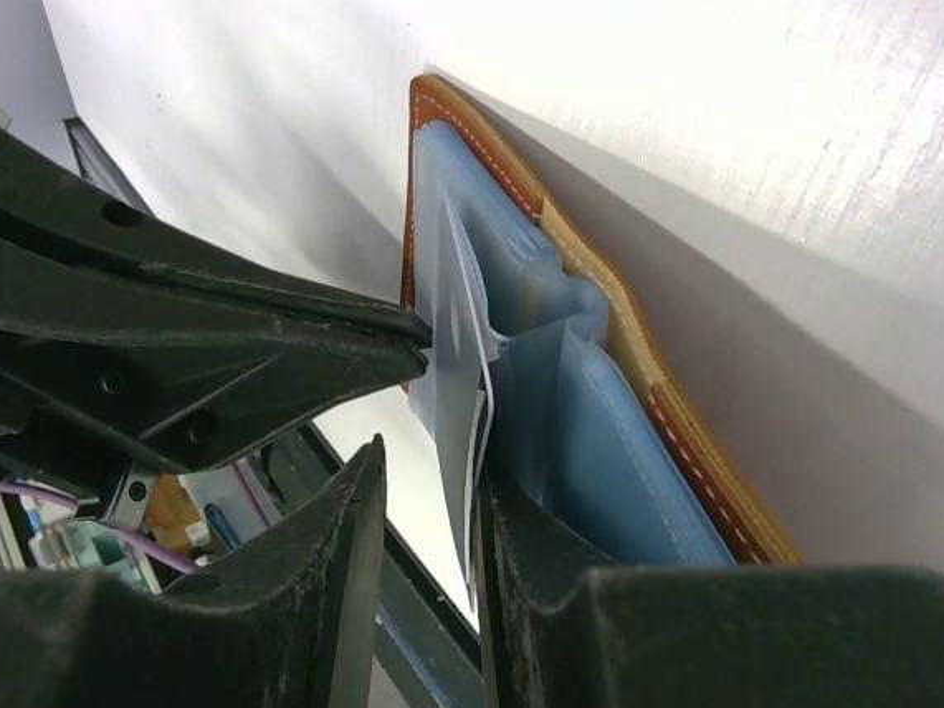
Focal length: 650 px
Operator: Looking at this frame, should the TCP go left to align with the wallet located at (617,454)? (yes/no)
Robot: No.
